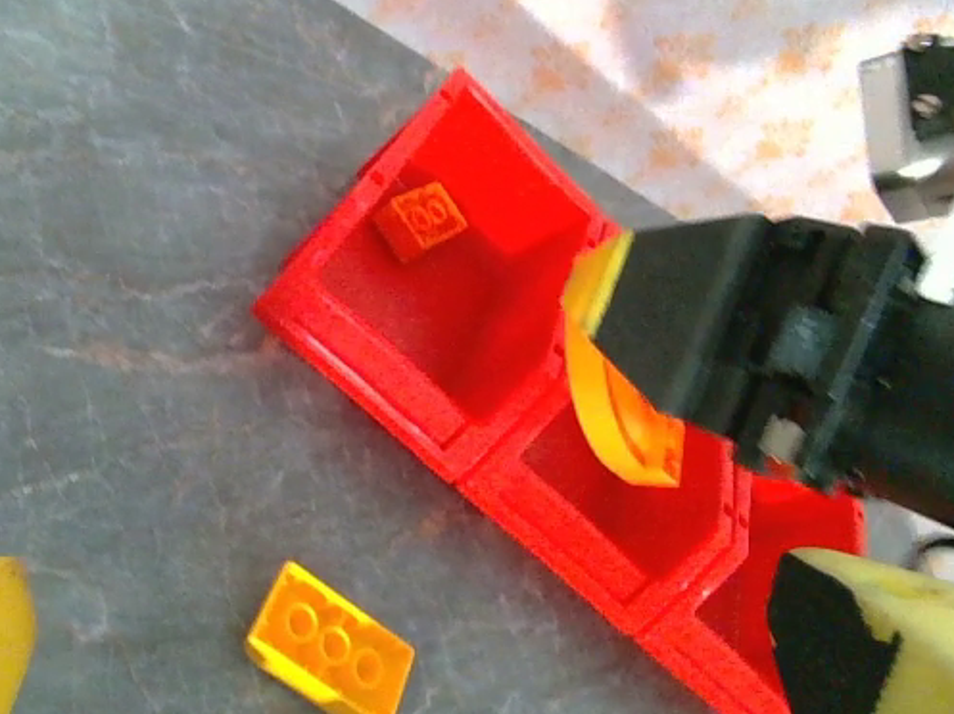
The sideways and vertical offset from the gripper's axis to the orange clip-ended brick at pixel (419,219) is 1.2 cm right and 6.4 cm down.
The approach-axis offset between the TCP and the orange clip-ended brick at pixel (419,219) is 33.1 cm.
